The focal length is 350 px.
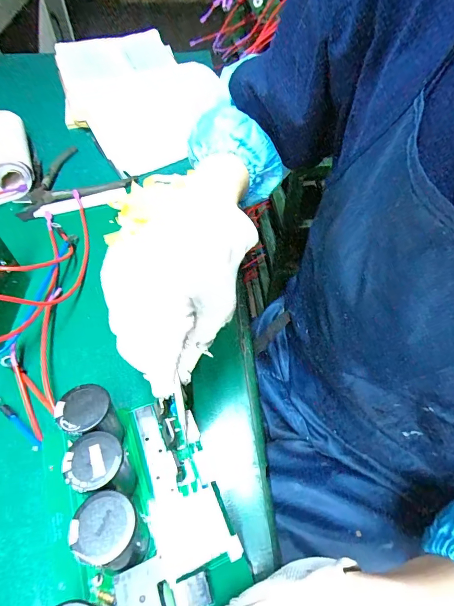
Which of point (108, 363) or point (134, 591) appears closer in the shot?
point (134, 591)

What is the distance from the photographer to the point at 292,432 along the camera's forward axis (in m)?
0.395

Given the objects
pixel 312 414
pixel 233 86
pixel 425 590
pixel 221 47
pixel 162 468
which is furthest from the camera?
pixel 221 47

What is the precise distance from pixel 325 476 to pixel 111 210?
38.5cm

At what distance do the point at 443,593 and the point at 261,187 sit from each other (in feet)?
1.055

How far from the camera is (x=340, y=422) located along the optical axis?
349 millimetres

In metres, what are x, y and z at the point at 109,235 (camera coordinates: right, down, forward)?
(-0.142, -0.081, 0.419)

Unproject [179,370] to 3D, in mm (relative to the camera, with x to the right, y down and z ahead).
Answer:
(-34, 48, 250)

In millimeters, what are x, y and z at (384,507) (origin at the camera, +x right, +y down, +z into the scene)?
(144, 187, 320)

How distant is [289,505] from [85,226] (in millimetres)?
383

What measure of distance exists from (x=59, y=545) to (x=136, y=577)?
0.061 meters

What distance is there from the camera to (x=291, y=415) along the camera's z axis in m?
0.387

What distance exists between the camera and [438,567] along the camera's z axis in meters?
0.203

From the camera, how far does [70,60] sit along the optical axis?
775mm

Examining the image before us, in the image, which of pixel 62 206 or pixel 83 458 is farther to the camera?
pixel 62 206

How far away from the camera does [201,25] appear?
654mm

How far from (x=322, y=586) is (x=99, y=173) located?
0.512 m

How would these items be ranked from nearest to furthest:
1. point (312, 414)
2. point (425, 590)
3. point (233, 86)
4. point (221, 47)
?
point (425, 590) → point (233, 86) → point (312, 414) → point (221, 47)

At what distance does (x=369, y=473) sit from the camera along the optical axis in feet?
1.118

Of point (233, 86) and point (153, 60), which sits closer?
point (233, 86)

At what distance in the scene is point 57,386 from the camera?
0.983ft

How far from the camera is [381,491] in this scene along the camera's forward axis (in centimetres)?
33.1

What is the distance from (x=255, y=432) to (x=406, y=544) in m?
0.170
